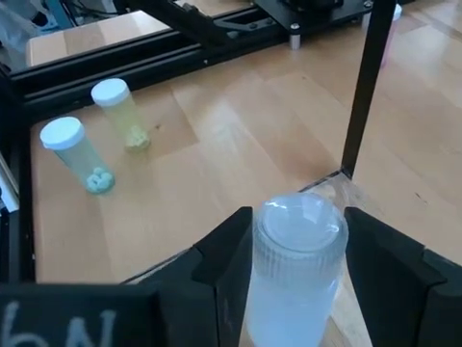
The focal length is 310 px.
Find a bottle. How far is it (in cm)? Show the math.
Position in the image: (64, 140)
Endpoints: (49, 121), (112, 185)
Size in the image = √((112 − 49)² + (185 − 121)²) = 90 px
Real size ≈ 6.7 cm
Depth = focal length × real size / size in the image = 310 × 6.7 / 90 = 23.1 cm
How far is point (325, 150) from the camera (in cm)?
27.4
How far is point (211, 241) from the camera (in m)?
0.080
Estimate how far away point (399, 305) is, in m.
0.069
